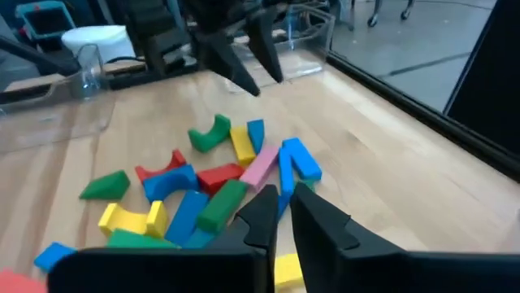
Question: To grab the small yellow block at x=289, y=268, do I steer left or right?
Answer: Right.

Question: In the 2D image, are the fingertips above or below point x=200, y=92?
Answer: Below.

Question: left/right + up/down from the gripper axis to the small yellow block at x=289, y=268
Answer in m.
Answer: Right: 0.014 meters, down: 0.132 meters.

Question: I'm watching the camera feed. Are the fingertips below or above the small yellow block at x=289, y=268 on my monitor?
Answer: Above.

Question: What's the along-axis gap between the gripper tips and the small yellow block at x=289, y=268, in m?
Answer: 0.089 meters.

